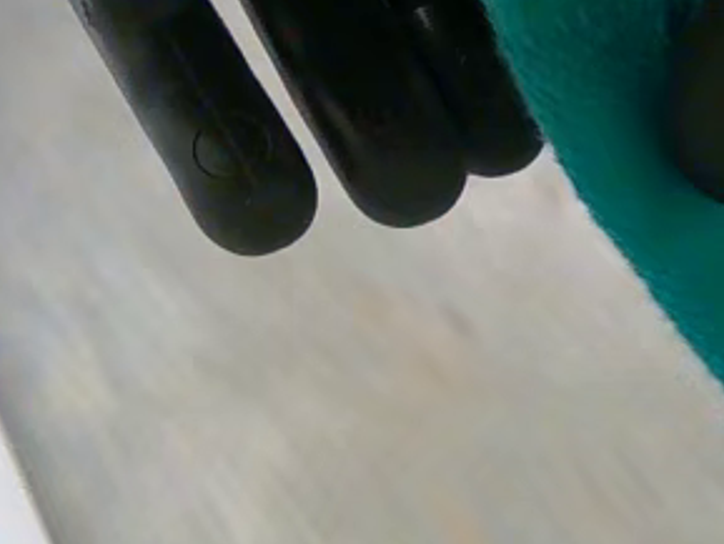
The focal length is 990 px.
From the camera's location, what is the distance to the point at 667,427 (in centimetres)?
53.2

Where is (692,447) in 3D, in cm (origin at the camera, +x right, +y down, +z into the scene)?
(18.1, 9.7, 52.1)

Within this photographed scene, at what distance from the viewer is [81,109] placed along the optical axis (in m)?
0.865

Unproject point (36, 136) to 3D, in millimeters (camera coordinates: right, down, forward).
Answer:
(-270, -115, 875)

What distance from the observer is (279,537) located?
24.24 inches

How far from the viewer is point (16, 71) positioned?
0.926 m

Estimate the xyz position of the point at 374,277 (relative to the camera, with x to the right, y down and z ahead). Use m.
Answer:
(0.010, 0.003, 0.662)

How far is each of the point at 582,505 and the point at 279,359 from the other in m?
0.230

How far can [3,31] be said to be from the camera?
962mm

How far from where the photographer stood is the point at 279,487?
630mm

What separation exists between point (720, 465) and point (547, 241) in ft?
0.583

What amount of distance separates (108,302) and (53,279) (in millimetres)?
63

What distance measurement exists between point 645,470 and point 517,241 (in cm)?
17.0

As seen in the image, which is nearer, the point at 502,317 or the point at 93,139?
the point at 502,317

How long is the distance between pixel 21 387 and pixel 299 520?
26.3 centimetres

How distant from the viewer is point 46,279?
31.48 inches

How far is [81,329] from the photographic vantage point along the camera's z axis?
0.760 m

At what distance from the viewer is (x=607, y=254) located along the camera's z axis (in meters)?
0.591

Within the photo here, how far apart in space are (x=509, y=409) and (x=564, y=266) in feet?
0.312
